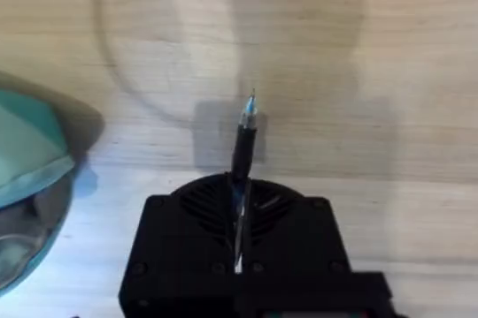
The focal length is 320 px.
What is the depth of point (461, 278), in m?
0.292
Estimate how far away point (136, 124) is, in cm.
21.1
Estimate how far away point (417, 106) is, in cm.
20.0
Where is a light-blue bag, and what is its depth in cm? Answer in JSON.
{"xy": [10, 159], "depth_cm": 16.0}
